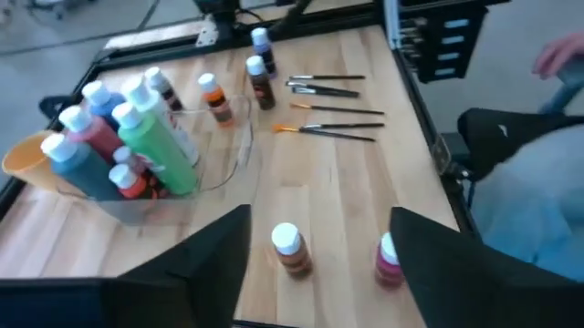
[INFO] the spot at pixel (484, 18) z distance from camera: 67 cm.
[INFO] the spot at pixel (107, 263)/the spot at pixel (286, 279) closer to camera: The spot at pixel (286, 279).
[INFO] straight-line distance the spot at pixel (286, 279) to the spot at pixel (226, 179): 19 cm.
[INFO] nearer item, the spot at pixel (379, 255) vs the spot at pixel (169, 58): The spot at pixel (379, 255).
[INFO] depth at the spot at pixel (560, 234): 42 cm.
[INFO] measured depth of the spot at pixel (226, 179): 48 cm.
